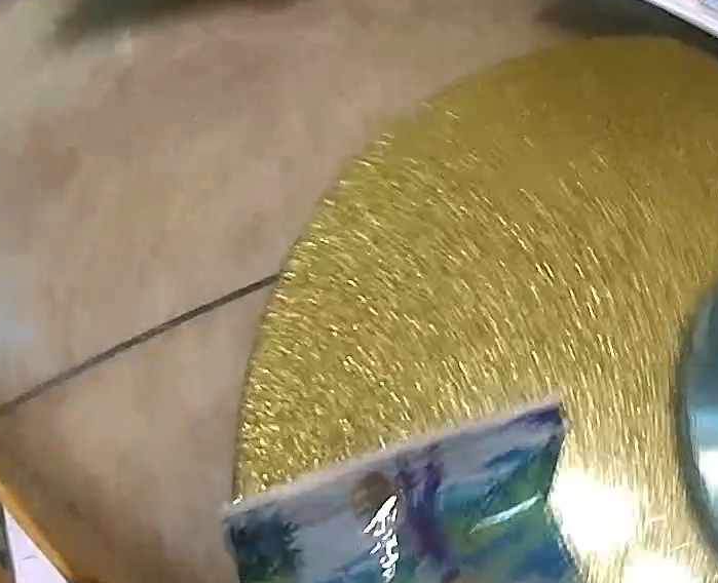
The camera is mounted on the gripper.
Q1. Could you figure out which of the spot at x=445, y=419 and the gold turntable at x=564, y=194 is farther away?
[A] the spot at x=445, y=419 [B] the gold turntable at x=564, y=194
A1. [B]

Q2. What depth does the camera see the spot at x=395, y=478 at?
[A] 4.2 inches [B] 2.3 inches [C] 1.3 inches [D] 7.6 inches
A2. [A]

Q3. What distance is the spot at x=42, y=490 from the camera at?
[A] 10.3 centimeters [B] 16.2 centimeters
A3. [B]

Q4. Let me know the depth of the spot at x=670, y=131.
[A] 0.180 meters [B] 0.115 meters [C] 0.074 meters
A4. [A]

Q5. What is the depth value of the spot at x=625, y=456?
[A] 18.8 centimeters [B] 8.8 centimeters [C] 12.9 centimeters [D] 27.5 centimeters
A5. [C]

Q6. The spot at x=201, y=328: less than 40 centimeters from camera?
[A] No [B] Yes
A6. [B]

